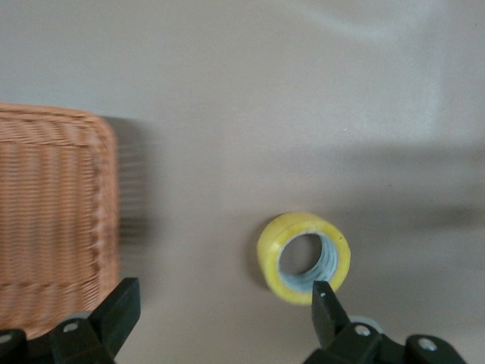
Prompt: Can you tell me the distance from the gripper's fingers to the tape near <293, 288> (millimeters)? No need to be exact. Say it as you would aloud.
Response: Two hundred twenty-seven millimetres

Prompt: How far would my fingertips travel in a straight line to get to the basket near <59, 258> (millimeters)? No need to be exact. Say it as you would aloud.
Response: Two hundred ninety-six millimetres

